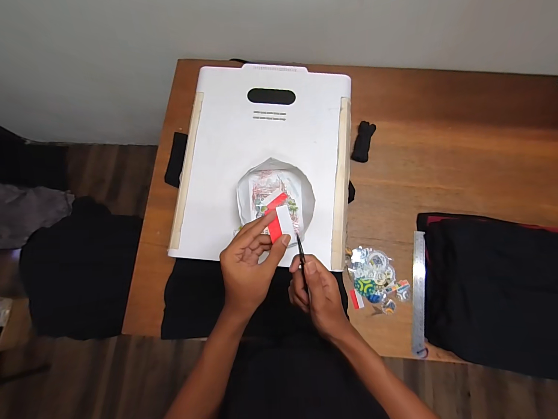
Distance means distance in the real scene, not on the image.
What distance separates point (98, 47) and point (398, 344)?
7.183 ft

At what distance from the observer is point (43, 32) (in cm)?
144.4

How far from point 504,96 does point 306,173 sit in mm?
766

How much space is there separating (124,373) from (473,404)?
1.846 m

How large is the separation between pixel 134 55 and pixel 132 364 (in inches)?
75.22

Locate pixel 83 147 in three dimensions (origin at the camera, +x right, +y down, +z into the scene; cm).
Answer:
(-131.9, -42.1, 174.1)

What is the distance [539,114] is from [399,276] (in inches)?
28.12

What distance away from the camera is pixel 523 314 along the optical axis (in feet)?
2.162

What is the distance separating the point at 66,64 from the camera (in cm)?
156.8

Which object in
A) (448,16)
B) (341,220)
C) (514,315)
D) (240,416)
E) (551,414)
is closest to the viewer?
(240,416)

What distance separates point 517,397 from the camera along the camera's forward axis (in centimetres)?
131.2

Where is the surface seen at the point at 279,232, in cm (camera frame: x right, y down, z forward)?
(0.1, 3.4, 38.4)

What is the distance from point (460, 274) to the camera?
62.9 centimetres

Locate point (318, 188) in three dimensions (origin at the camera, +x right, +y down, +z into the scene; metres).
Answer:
(0.095, -0.050, 0.611)

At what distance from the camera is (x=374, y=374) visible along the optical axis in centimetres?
37.5

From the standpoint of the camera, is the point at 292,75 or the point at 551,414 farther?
the point at 551,414

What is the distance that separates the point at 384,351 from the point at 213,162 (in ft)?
2.144

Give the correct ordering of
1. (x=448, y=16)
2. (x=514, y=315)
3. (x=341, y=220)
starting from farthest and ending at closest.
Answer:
(x=448, y=16) → (x=514, y=315) → (x=341, y=220)

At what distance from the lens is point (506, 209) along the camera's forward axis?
0.736m

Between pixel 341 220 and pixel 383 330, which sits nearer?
pixel 341 220

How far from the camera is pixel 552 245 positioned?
0.665 metres

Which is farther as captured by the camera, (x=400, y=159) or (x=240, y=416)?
(x=400, y=159)

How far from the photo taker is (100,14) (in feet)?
5.007
